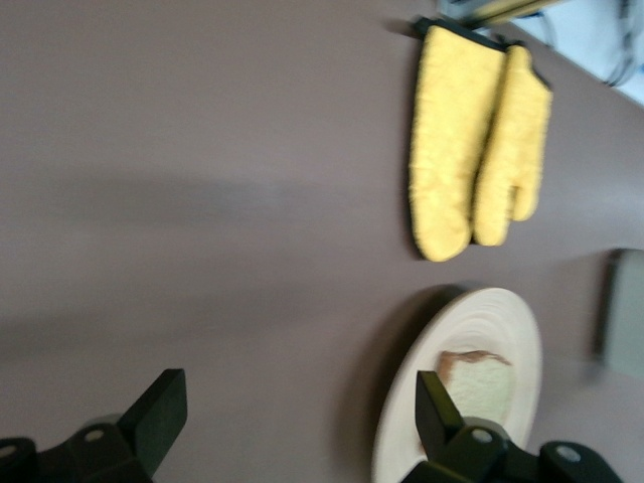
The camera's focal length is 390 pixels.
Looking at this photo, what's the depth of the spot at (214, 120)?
Approx. 266 mm
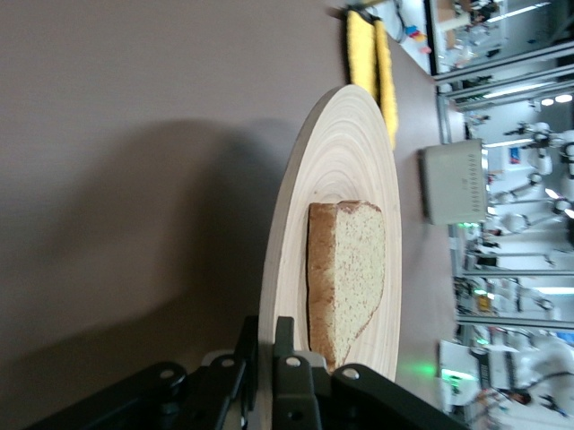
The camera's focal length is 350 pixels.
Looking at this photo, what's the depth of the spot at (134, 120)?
Approx. 195 mm
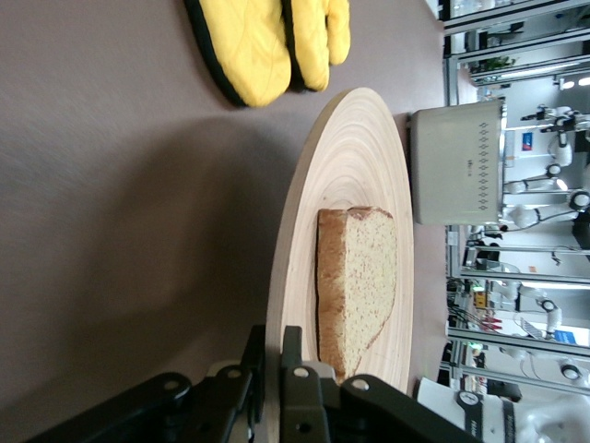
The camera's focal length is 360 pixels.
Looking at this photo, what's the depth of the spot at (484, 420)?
Approx. 799 mm
